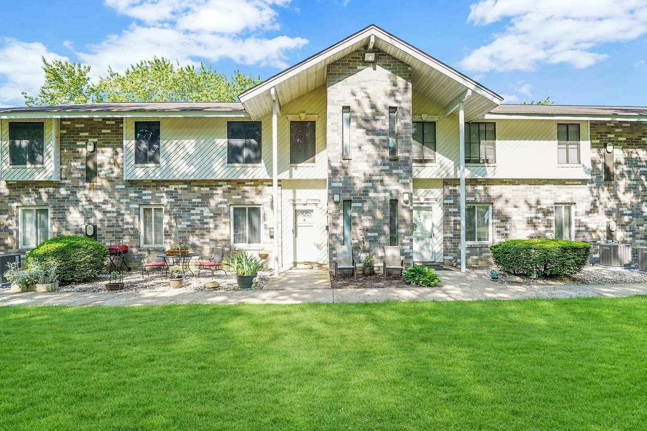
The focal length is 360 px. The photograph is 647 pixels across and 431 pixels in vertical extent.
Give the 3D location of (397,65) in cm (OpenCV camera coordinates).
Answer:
(251, -503, 1213)

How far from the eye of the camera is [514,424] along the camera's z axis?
285 centimetres

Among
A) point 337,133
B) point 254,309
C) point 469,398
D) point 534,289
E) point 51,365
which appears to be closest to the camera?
point 469,398

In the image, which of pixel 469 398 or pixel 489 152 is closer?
pixel 469 398

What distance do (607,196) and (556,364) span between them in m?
13.5

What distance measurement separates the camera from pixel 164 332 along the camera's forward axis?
5.59 m

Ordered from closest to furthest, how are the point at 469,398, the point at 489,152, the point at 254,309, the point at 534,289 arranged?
the point at 469,398 → the point at 254,309 → the point at 534,289 → the point at 489,152

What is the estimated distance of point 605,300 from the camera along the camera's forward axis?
7320 mm

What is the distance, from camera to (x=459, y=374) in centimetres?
384

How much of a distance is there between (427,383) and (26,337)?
5.77 metres

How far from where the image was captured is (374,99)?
12.1 metres

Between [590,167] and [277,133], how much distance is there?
12406mm

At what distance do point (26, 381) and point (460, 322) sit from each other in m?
5.85

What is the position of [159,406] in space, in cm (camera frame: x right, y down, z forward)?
(-149, 174, 323)

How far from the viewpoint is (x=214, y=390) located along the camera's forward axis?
139 inches

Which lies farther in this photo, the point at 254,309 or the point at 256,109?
the point at 256,109

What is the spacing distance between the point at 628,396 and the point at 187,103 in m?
16.8

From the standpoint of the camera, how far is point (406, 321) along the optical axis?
6028 millimetres

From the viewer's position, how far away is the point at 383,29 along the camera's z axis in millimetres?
11279

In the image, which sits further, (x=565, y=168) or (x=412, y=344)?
(x=565, y=168)

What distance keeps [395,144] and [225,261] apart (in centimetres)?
748

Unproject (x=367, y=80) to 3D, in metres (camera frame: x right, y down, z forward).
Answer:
(1.49, -4.51, 12.11)

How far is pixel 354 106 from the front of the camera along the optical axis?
12081 millimetres
